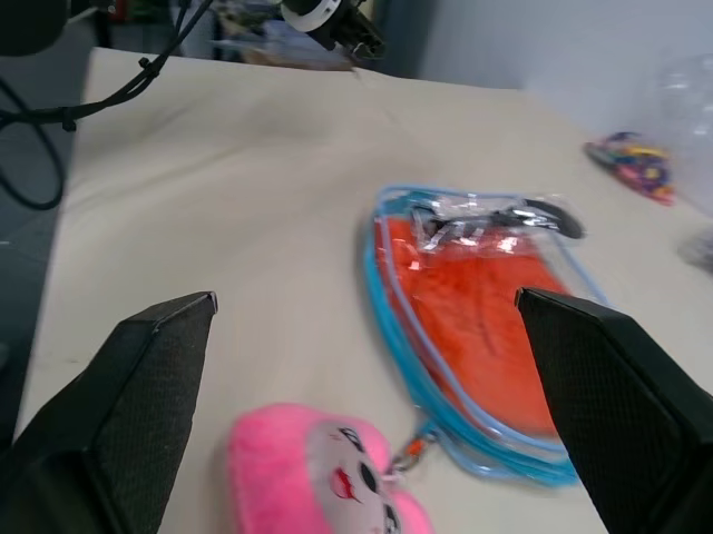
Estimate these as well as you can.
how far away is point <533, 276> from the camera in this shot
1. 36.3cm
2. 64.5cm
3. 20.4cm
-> 1
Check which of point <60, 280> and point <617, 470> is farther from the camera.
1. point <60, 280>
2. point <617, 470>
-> 1
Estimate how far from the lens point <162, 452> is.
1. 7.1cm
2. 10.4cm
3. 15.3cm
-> 1
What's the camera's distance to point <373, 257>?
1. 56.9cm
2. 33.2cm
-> 2
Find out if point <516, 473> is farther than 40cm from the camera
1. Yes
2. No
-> 2
